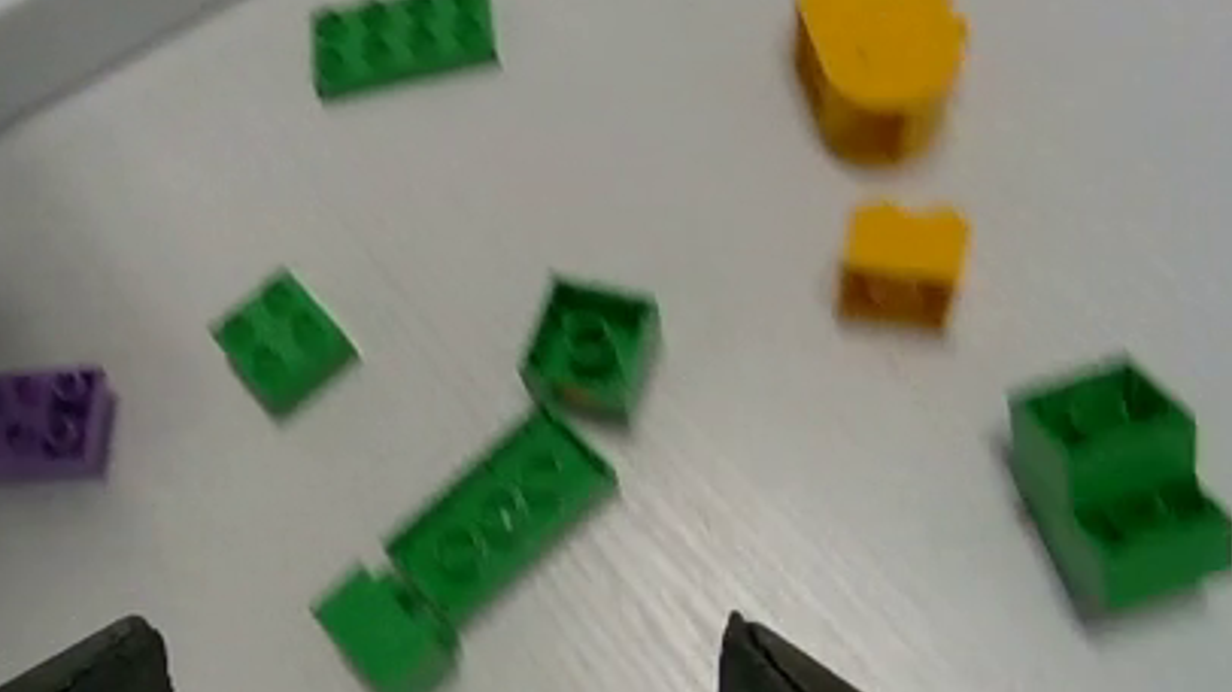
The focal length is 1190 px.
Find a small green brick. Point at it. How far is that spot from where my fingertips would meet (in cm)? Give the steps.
Where the fingertips would meet: at (442, 648), depth ≈ 14.9 cm
Small green brick: at (286, 347), depth ≈ 36.2 cm
Ahead = object depth - fingertip depth = 36.2 - 14.9 = 21.3 cm
Right of the fingertips ≈ -5.6 cm
Down from the fingertips ≈ -6.8 cm
Total distance = sqrt(ahead^2 + right^2 + down^2) = sqrt(21.3^2 + (-5.6)^2 + (-6.8)^2) = 23.0 cm
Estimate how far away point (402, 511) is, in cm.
35.8
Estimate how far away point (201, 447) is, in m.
0.379
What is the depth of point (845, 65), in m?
0.338
